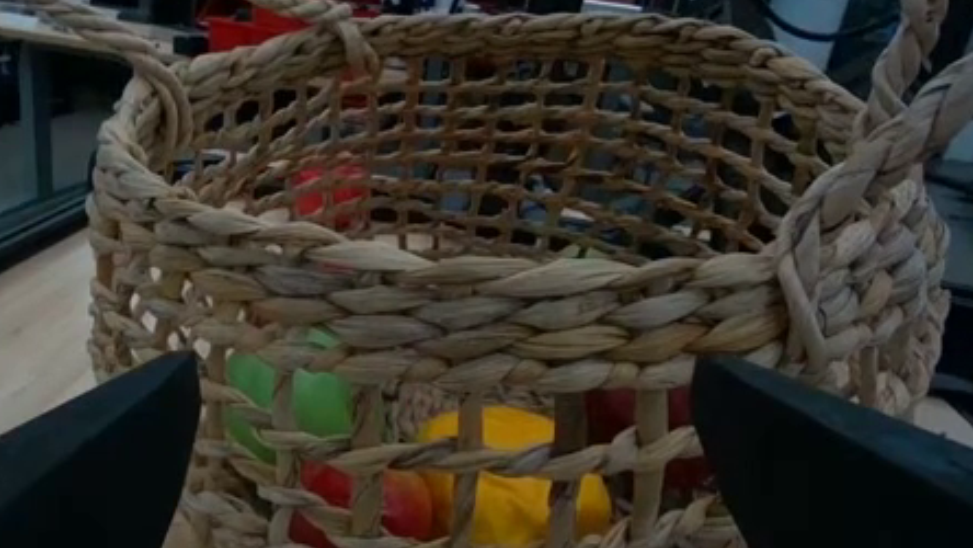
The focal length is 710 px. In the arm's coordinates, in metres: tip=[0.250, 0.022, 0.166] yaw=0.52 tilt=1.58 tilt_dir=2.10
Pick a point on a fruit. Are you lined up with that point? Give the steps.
Fruit: at (511, 498)
Spot straight below the gripper: below the picture
Offset right in the picture: about 0.024 m
Offset up in the picture: about 0.040 m
Picture right, in the arm's axes = (cos(yaw), sin(yaw)) = (cos(0.52), sin(0.52)) = (0.868, 0.497)
Picture up, in the arm's axes = (-sin(yaw), cos(yaw)) = (-0.497, 0.868)
Move = offset right * picture right + offset up * picture up = 0.024 * (0.868, 0.497) + 0.040 * (-0.497, 0.868) = (0.001, 0.047) m
Target = tip + move = (0.250, 0.022) + (0.001, 0.047) = (0.251, 0.069) m
Distance to move = sqrt(0.001^2 + 0.047^2) = 0.047 m
Lined up (within 0.02 m)? 0.047 >= 0.02, so no
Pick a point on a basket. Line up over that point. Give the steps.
Basket: at (478, 213)
Spot straight below the gripper: below the picture
Offset right in the picture: about 0.041 m
Offset up in the picture: about 0.279 m
Picture right, in the arm's axes = (cos(yaw), sin(yaw)) = (cos(0.52), sin(0.52)) = (0.868, 0.497)
Picture up, in the arm's axes = (-sin(yaw), cos(yaw)) = (-0.497, 0.868)
Move = offset right * picture right + offset up * picture up = 0.041 * (0.868, 0.497) + 0.279 * (-0.497, 0.868) = (-0.103, 0.263) m
Target = tip + move = (0.250, 0.022) + (-0.103, 0.263) = (0.147, 0.285) m
Distance to move = sqrt((-0.103)^2 + 0.263^2) = 0.282 m
Lined up to begin with (within 0.02 m)? 0.282 >= 0.02, so no
